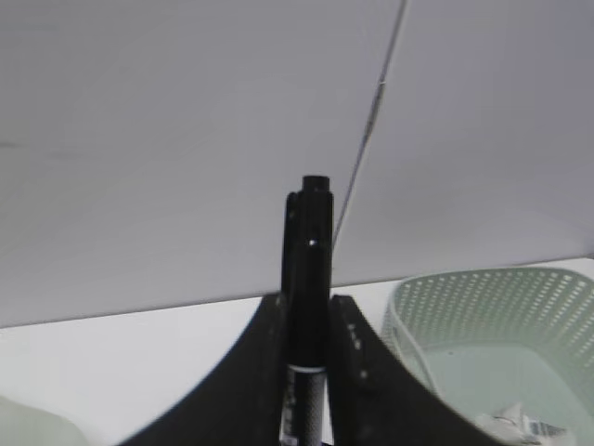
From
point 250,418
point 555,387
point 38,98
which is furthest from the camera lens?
point 555,387

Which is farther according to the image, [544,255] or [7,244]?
[544,255]

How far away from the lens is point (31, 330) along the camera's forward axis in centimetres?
36.0

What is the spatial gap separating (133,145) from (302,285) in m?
0.21

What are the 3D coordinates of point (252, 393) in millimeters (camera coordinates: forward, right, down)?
(74, -7, 30)

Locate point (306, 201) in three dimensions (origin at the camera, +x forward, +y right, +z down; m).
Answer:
(0.124, 0.003, -0.001)

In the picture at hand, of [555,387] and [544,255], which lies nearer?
[555,387]

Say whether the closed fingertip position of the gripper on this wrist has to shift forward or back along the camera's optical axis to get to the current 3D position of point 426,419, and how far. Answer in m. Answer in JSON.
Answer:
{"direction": "back", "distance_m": 0.053}

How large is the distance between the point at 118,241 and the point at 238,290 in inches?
4.83

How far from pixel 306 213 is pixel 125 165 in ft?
0.69

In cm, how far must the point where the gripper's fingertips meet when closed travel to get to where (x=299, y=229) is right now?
2.9

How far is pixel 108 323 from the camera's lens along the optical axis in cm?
37.6

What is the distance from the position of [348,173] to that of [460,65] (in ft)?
0.37

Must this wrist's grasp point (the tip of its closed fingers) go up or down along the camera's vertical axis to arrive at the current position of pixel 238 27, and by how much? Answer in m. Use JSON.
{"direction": "up", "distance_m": 0.137}

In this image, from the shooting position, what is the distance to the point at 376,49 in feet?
0.98

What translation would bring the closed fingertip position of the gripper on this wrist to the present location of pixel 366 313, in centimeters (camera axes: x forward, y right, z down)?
(31.9, 6.4, 6.8)

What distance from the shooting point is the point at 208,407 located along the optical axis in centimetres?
7.0

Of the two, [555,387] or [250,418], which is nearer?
[250,418]

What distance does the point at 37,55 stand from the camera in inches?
9.43

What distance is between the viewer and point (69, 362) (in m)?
0.34

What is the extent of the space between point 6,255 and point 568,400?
0.46 m

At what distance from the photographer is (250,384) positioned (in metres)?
0.08

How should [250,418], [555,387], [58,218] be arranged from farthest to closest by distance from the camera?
[555,387] > [58,218] > [250,418]

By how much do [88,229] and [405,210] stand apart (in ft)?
0.86

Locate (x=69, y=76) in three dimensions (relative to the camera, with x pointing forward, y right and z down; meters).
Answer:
(0.251, -0.124, -0.071)

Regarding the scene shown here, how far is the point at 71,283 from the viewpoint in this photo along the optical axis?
0.35 m

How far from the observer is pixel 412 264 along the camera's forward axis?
477 millimetres
